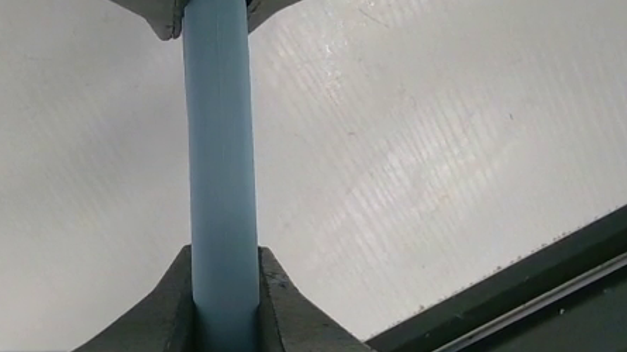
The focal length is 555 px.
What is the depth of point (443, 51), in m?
0.259
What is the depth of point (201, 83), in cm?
11.0
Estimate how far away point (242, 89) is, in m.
0.110
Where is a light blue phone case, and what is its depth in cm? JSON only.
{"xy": [217, 130], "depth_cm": 10.8}
